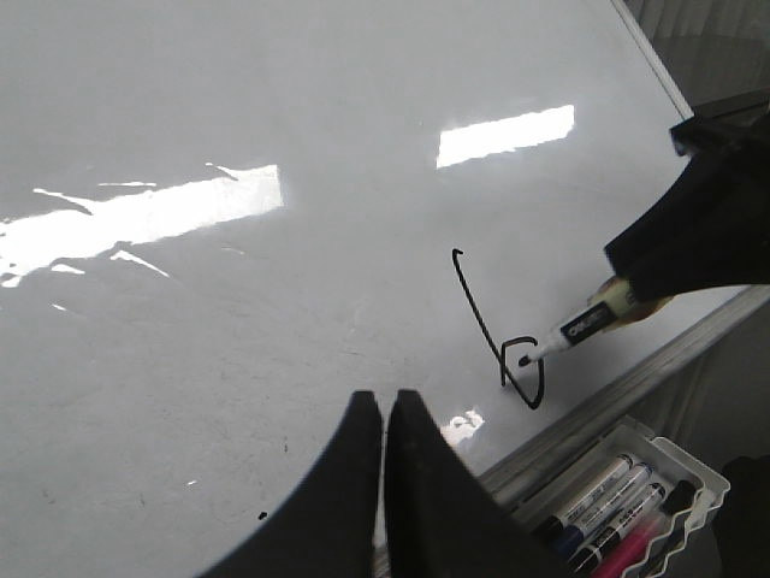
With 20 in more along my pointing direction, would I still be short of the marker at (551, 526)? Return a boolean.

False

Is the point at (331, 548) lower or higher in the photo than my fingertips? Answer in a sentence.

The point at (331, 548) is lower in the photo.

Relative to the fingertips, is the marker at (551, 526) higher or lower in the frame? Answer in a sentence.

The marker at (551, 526) is lower in the frame.

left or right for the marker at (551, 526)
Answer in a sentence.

The lateral correction needed for the marker at (551, 526) is to the right.

